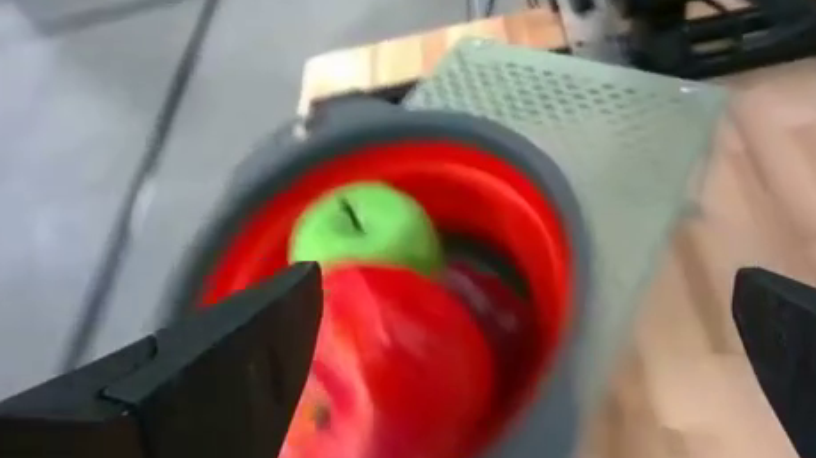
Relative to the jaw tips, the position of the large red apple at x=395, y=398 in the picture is lower.
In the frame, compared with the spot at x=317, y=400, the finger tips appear higher.
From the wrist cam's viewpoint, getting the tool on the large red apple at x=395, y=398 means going down.
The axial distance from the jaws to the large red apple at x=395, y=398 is 6.5 centimetres.
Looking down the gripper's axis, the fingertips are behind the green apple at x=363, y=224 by 16.2 centimetres.
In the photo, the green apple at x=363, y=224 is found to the left of the gripper.
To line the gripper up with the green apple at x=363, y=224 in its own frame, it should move 6.7 centimetres to the left and 5.7 centimetres down.
